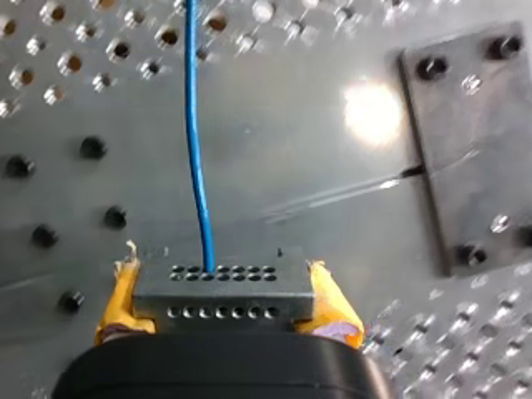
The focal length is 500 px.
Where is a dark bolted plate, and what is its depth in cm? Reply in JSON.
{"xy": [479, 150], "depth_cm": 20.7}
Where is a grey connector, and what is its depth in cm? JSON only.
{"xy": [221, 295], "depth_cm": 10.8}
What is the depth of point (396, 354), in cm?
22.5
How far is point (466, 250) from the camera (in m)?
0.213
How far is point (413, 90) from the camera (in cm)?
20.2
